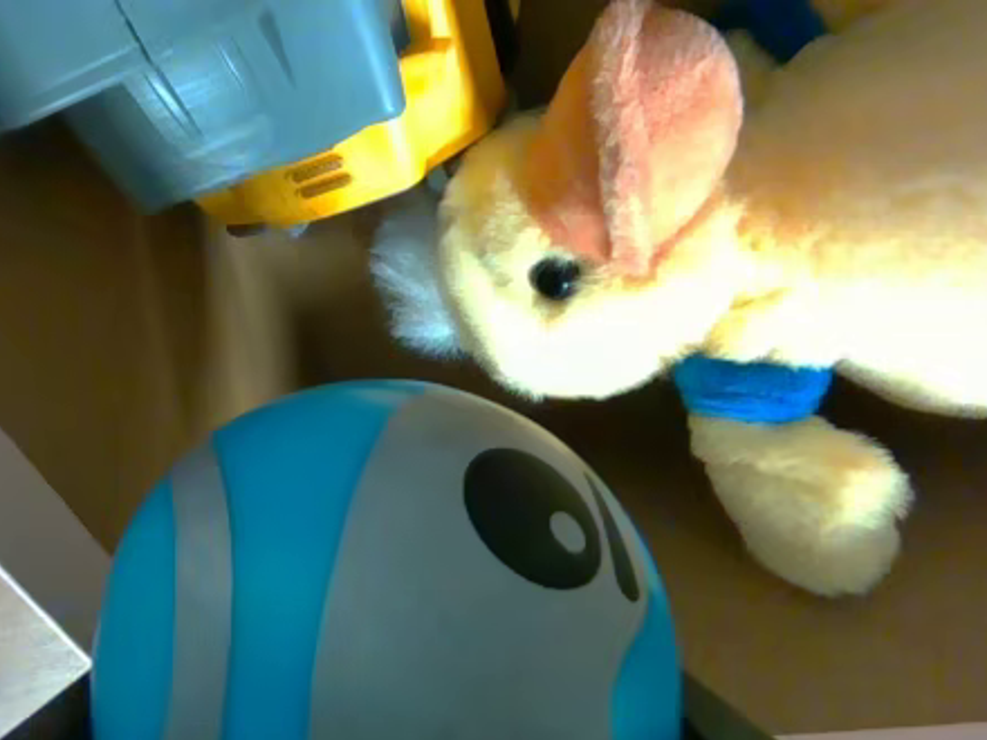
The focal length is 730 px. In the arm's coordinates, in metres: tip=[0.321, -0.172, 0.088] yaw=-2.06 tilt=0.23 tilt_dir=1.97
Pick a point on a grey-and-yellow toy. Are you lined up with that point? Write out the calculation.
Grey-and-yellow toy: pixel (187, 90)
Where the gripper would land: (448, 315)
Error right in the image ≈ -0.025 m
Error up in the image ≈ 0.065 m
Image right, in the arm's axes = (cos(yaw), sin(yaw)) = (cos(-2.06), sin(-2.06)) = (-0.470, -0.883)
Image up, in the arm's axes = (-sin(yaw), cos(yaw)) = (0.883, -0.470)
Move = error right * image right + error up * image up = -0.025 * (-0.470, -0.883) + 0.065 * (0.883, -0.470) = (0.069, -0.008) m
New position = tip + move = (0.321, -0.172) + (0.069, -0.008) = (0.390, -0.180) m
Length of the move = sqrt(0.069^2 + (-0.008)^2) = 0.069 m
Lined up (within 0.02 m)? 0.069 >= 0.02, so no
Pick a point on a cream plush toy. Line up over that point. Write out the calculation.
Cream plush toy: pixel (884, 202)
Where the gripper would land: (448, 315)
Error right in the image ≈ 0.059 m
Error up in the image ≈ 0.049 m
Image right, in the arm's axes = (cos(yaw), sin(yaw)) = (cos(-2.06), sin(-2.06)) = (-0.470, -0.883)
Image up, in the arm's axes = (-sin(yaw), cos(yaw)) = (0.883, -0.470)
Move = error right * image right + error up * image up = 0.059 * (-0.470, -0.883) + 0.049 * (0.883, -0.470) = (0.016, -0.075) m
New position = tip + move = (0.321, -0.172) + (0.016, -0.075) = (0.337, -0.247) m
Length of the move = sqrt(0.016^2 + (-0.075)^2) = 0.077 m
Lined up already (within 0.02 m)? 0.077 >= 0.02, so no
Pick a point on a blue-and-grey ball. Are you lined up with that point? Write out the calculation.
Blue-and-grey ball: pixel (389, 606)
Where the gripper would land: (448, 315)
Error right in the image ≈ 0.003 m
Error up in the image ≈ 0.031 m (measured in the arm's xy plane; from this camera angle, the point appears below the landing spot)
Image right, in the arm's axes = (cos(yaw), sin(yaw)) = (cos(-2.06), sin(-2.06)) = (-0.470, -0.883)
Image up, in the arm's axes = (-sin(yaw), cos(yaw)) = (0.883, -0.470)
Move = error right * image right + error up * image up = 0.003 * (-0.470, -0.883) + 0.031 * (0.883, -0.470) = (0.026, -0.017) m
New position = tip + move = (0.321, -0.172) + (0.026, -0.017) = (0.347, -0.189) m
Length of the move = sqrt(0.026^2 + (-0.017)^2) = 0.031 m
Lined up (within 0.02 m)? 0.031 >= 0.02, so no
